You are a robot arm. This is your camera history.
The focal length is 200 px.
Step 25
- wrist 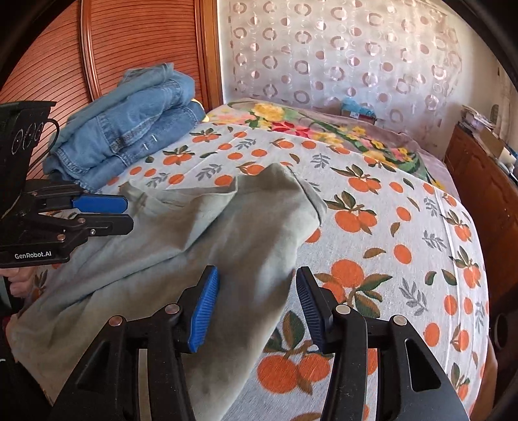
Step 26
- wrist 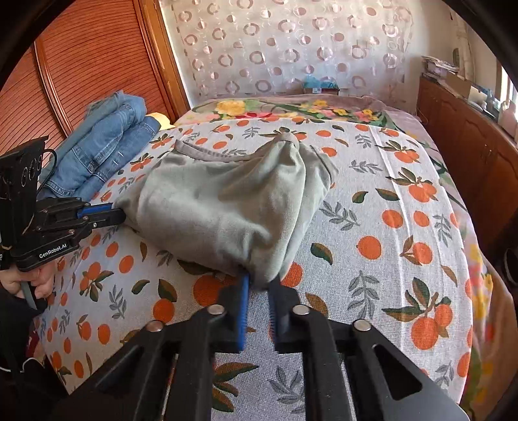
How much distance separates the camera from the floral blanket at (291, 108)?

96.4cm

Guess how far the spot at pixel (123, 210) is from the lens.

18.7cm

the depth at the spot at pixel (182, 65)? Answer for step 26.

157.6cm

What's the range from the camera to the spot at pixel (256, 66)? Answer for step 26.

150.0cm

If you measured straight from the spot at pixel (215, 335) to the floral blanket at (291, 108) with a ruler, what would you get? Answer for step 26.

113.0cm

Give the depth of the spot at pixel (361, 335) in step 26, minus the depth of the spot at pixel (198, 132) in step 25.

-25.2cm

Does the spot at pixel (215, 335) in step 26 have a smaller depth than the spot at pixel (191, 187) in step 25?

Yes

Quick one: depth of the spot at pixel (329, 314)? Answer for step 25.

7.4cm

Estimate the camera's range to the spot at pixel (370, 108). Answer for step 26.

89.4cm

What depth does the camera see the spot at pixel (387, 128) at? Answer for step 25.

142.8cm

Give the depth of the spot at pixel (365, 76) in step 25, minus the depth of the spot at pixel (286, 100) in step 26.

16.4cm

